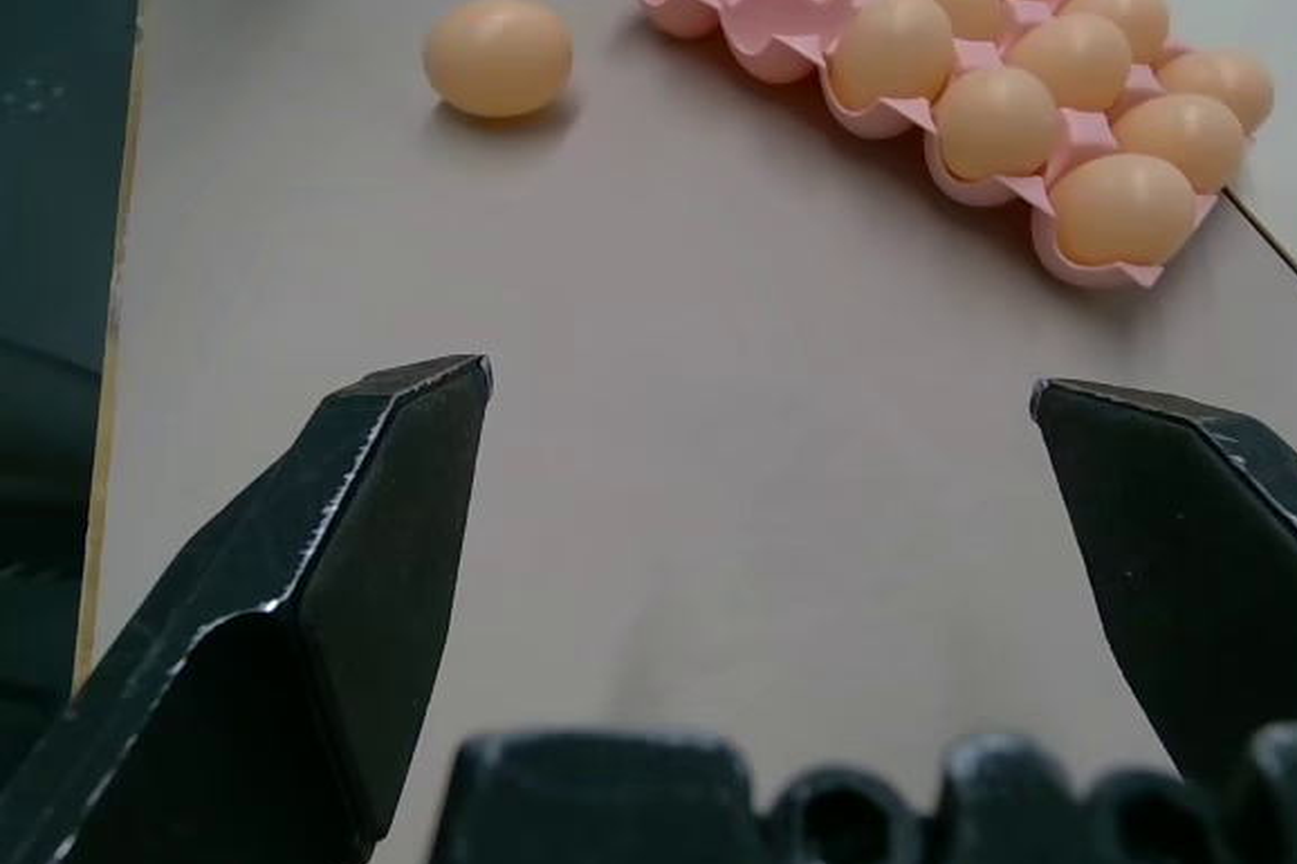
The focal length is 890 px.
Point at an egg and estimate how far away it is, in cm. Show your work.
Position in the image: (497, 52)
Endpoints: (422, 56), (571, 56)
Apparent size = 571 - 422 = 149 px
True size ≈ 4.7 cm
Depth = focal length * true size / apparent size = 890 * 4.7 / 149 = 28.1 cm
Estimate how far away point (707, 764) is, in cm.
5.2
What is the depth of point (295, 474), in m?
0.065
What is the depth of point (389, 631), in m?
0.069
